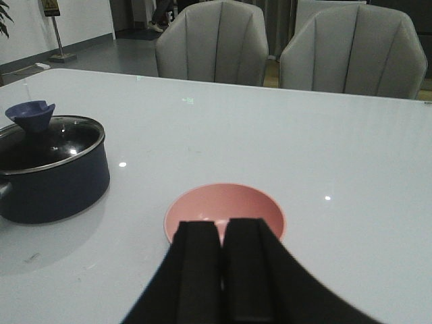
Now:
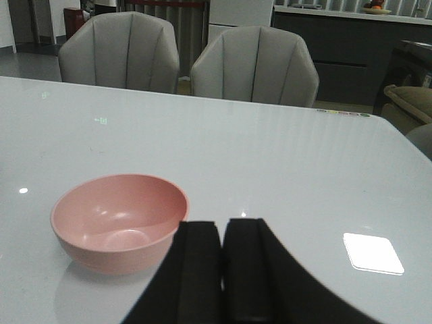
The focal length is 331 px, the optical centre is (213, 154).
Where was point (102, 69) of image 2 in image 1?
[193, 59]
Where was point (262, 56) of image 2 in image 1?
[359, 38]
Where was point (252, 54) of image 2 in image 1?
[348, 36]
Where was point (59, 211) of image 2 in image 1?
[169, 218]
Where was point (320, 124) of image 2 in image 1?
[428, 121]
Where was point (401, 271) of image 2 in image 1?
out of view
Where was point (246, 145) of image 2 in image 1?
[339, 146]
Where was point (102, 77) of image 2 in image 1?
[193, 67]
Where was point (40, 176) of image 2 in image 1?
[148, 175]
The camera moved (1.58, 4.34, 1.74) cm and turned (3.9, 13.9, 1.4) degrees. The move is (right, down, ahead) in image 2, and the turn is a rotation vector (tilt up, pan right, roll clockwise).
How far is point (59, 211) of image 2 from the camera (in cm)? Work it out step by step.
Match in image 1: (169, 218)
Lens distortion: small
Corrected for the turn = (169, 218) rotated by (-3.9, -13.9, -1.4) degrees = (83, 249)
Disparity in y = 249 − 211 = 38 px
Pixels from centre = 249 − 154 = 95 px
Depth = (focal length × move down − pixels from centre × move ahead) ÷ disparity = (331 × 4.34 − 95 × 1.74) ÷ 38 = (1436.54 − 165.3) ÷ 38 = 1271.24 ÷ 38 = 33.5 cm
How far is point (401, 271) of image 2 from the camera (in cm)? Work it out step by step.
Match in image 1: out of view, so can't triangulate
Depth by eye ≈ 37.3 cm
